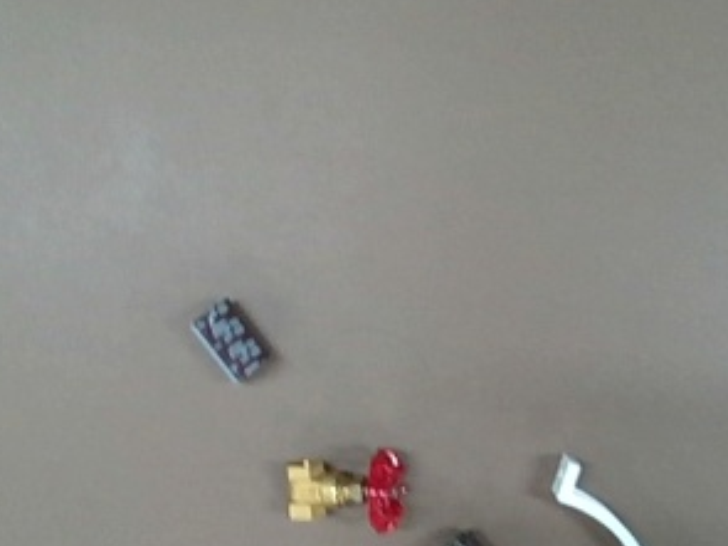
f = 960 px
Operator: Please tell me the depth of pixel (x=127, y=268) as seen from the camera.
Robot: 24.1 inches
Operator: From the camera, how far is pixel (x=640, y=275)?
Robot: 23.9 inches
Operator: Guess how far pixel (x=136, y=228) is from the lens.
Robot: 24.1 inches
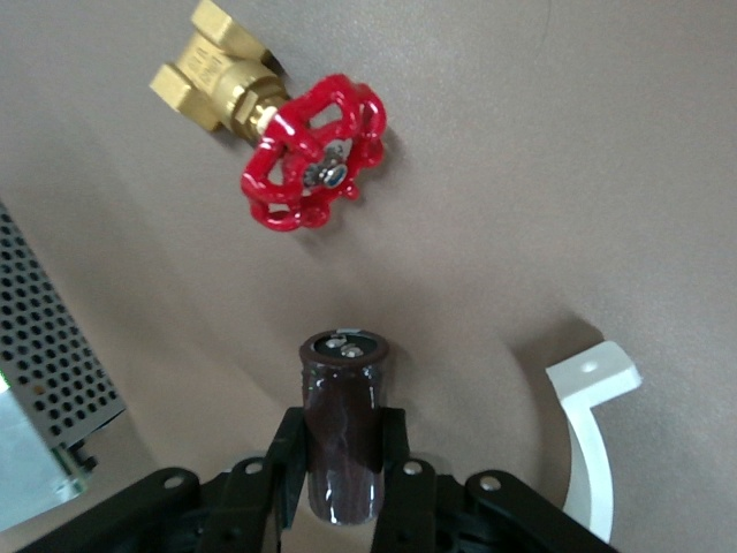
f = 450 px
Operator: Please tell me the depth of the dark brown capacitor at (x=344, y=425) as seen from the camera.
Robot: 5.6 inches
Operator: From the camera, how far is the red-handled brass valve at (x=301, y=149)?
Robot: 4.6 inches
Operator: Guess how far pixel (x=39, y=338) is from the lens.
Robot: 6.8 inches
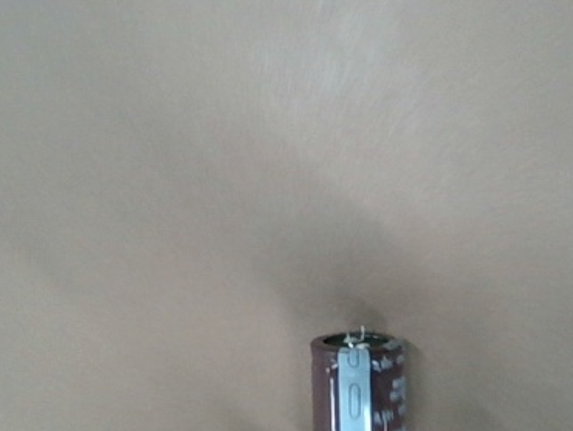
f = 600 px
Operator: Please tell me the depth of the electrolytic capacitor at (x=360, y=416) as seen from the camera.
Robot: 7.0 inches
Operator: From the camera, how far is pixel (x=431, y=107)?
Robot: 7.9 inches
Operator: Guess how far pixel (x=318, y=61) is from the lens.
Robot: 8.3 inches
